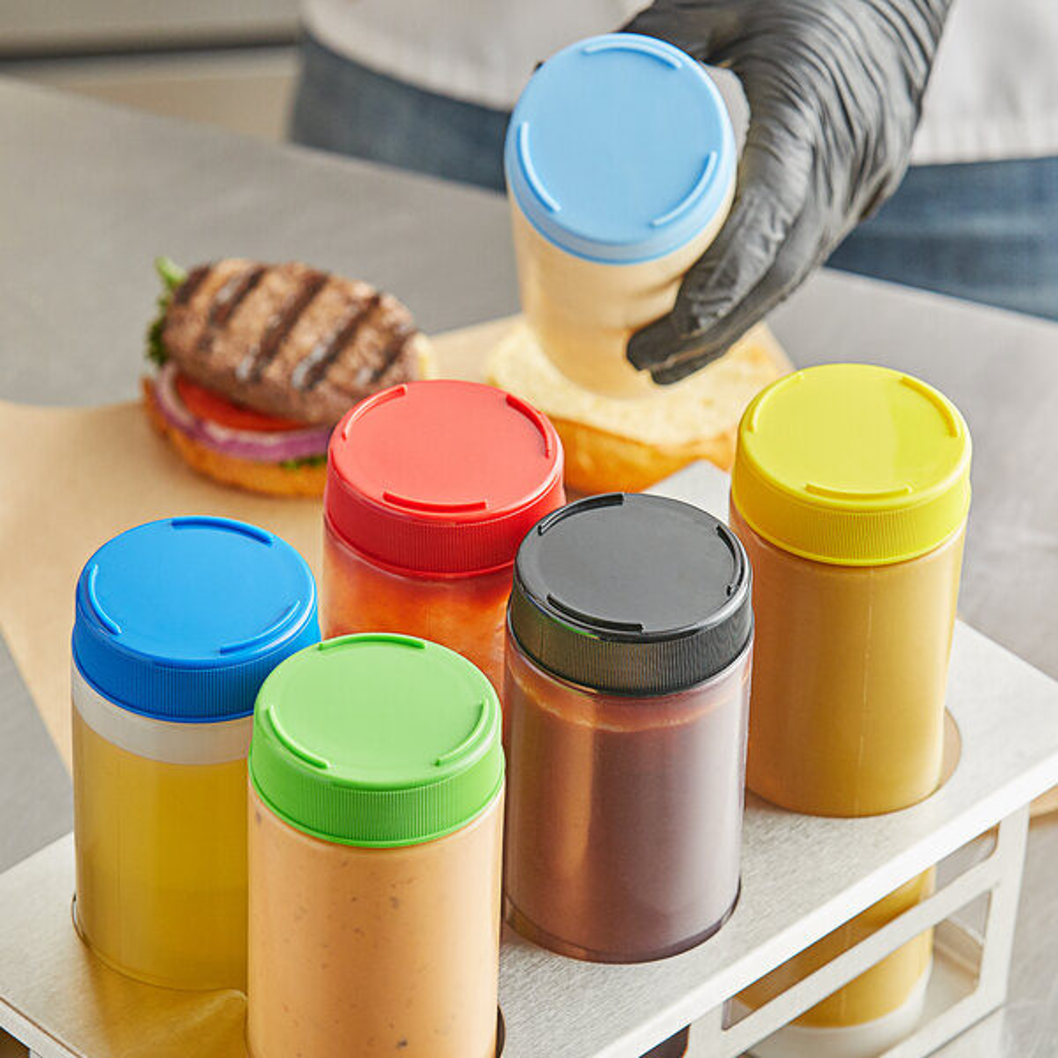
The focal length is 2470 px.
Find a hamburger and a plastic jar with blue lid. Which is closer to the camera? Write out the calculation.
Hamburger: at (270, 367), depth ≈ 106.4 cm
Plastic jar with blue lid: at (175, 739), depth ≈ 64.9 cm
Comparison: 64.9 < 106.4
Closer: plastic jar with blue lid
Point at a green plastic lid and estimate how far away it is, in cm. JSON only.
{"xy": [376, 741], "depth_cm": 61.1}
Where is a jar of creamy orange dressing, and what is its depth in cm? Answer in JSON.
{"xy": [852, 640], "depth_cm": 70.3}
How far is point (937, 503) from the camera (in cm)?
68.7
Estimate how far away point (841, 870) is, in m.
0.723
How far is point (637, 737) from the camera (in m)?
0.649
